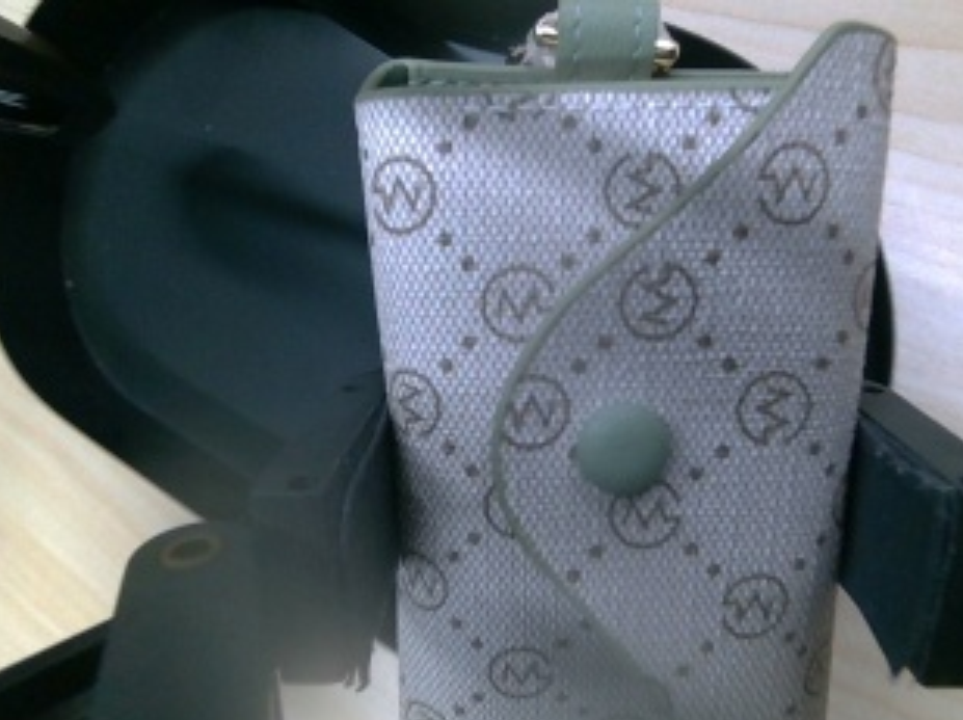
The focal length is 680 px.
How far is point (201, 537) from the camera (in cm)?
6.8
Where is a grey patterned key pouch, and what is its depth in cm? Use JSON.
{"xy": [621, 213], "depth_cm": 7.1}
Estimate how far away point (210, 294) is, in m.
0.226
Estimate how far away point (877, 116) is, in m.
0.069
